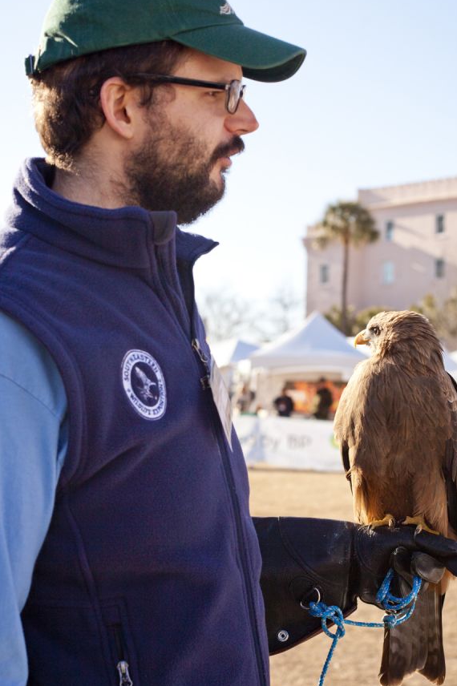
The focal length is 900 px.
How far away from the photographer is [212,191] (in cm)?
193

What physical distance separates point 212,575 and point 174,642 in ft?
0.45

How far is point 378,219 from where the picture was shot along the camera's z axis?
69.6m

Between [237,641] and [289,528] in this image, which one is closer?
[237,641]

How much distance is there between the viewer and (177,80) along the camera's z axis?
5.95ft

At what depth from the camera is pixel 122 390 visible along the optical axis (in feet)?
5.03

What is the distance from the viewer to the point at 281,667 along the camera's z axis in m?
5.92

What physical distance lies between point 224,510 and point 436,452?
201 centimetres

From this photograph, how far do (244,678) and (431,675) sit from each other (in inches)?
60.4

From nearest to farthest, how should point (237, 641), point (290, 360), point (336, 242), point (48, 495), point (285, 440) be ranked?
point (48, 495) < point (237, 641) < point (285, 440) < point (290, 360) < point (336, 242)

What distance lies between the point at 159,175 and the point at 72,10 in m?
0.36

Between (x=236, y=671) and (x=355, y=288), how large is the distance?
6844 centimetres

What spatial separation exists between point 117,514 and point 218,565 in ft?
0.79

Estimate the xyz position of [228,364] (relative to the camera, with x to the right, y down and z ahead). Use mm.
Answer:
(-12, 691, 29223)

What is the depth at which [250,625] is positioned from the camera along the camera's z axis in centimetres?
174

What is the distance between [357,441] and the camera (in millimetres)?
3627

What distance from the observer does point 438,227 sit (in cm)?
6626

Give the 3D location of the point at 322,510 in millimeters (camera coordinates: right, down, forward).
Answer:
(1309, 2334, 12481)

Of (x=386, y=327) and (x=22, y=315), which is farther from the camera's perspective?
(x=386, y=327)

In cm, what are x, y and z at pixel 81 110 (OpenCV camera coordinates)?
(-29, -46, 179)

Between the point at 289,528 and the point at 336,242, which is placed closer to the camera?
the point at 289,528

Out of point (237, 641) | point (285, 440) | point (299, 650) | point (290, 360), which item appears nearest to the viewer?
point (237, 641)

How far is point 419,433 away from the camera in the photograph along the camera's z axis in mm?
3533
